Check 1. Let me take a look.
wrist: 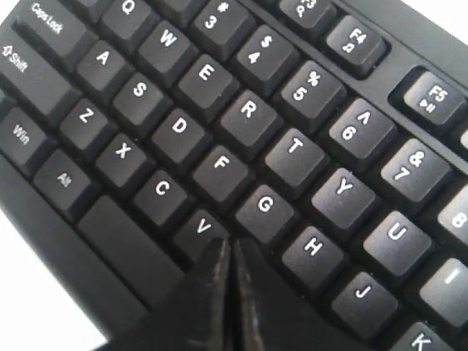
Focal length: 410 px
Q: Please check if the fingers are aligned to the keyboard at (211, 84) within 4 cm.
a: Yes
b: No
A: b
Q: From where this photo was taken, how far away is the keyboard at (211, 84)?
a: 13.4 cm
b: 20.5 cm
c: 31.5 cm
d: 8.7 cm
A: a
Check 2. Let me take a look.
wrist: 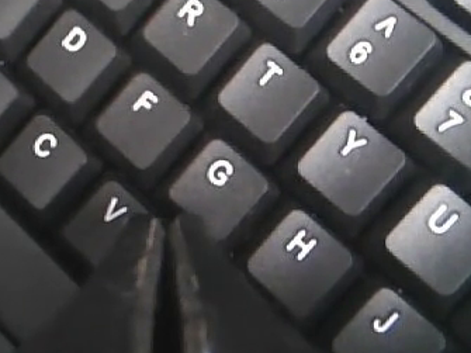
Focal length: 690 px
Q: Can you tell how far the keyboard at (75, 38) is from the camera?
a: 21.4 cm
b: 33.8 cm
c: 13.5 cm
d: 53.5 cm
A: c
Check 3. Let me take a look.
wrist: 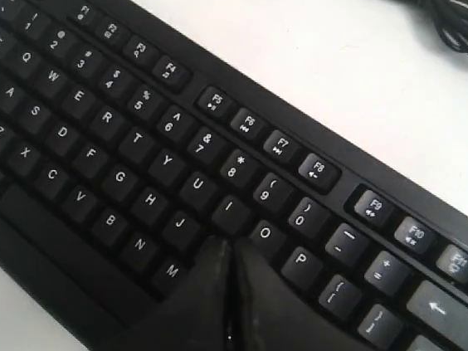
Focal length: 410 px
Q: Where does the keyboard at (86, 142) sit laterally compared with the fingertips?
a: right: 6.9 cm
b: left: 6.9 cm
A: b
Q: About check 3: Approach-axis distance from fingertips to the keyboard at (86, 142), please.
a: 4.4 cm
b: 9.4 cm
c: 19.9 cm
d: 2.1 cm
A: b
